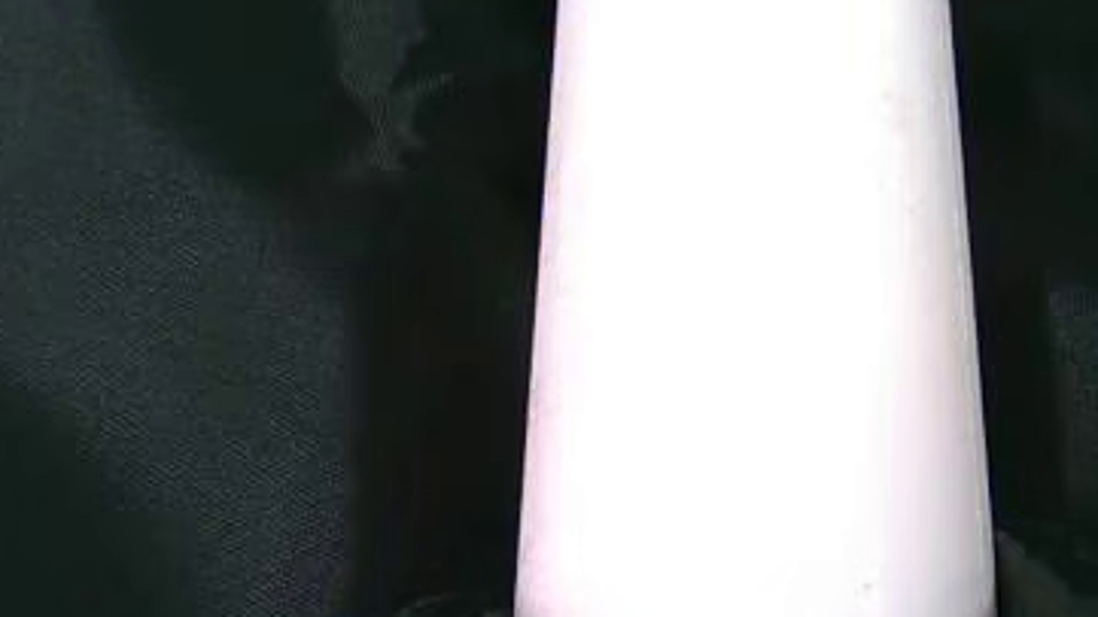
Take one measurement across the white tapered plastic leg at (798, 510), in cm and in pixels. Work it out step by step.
Real size ≈ 3.4 cm
Opposite edges: (524, 510), (986, 510)
Apparent size = 986 - 524 = 462 px
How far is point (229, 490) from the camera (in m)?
0.116
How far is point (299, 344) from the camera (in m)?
0.121
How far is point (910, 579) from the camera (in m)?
0.082
